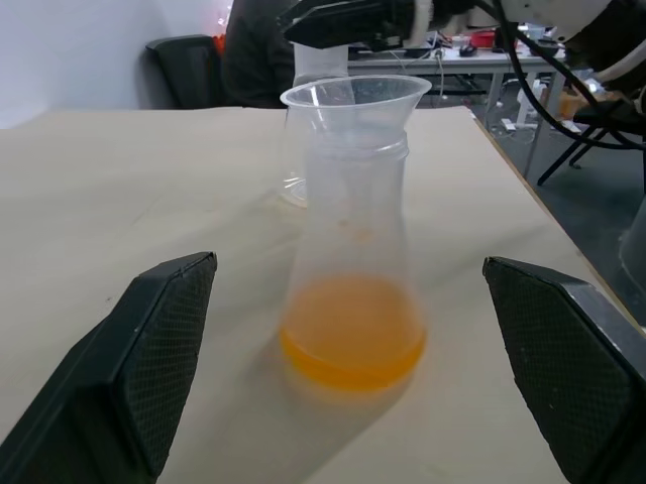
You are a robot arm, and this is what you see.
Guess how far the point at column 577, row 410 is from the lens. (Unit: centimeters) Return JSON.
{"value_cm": 6.7}
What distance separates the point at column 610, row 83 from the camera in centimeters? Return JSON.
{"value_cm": 30.1}
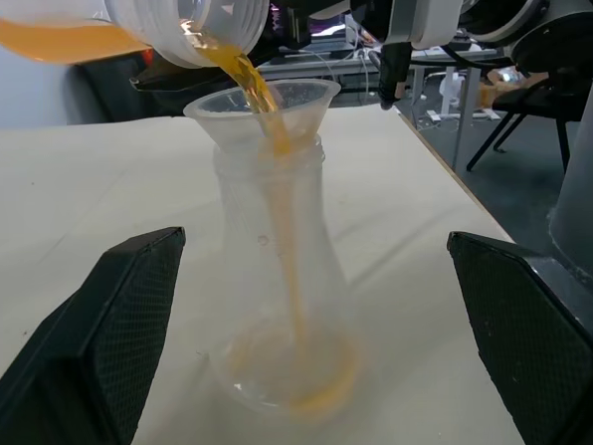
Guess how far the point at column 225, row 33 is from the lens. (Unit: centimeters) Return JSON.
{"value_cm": 13.9}
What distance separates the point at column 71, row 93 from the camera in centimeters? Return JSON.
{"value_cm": 87.3}
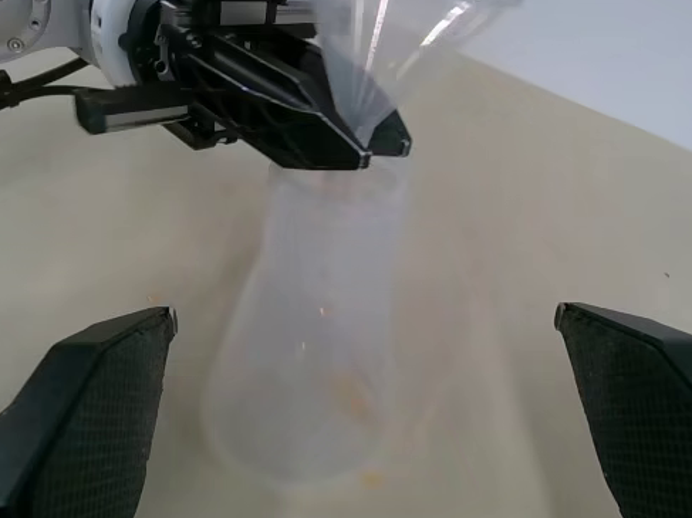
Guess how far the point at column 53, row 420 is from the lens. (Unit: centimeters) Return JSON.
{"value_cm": 6.0}
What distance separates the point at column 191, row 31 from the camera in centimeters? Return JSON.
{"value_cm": 17.5}
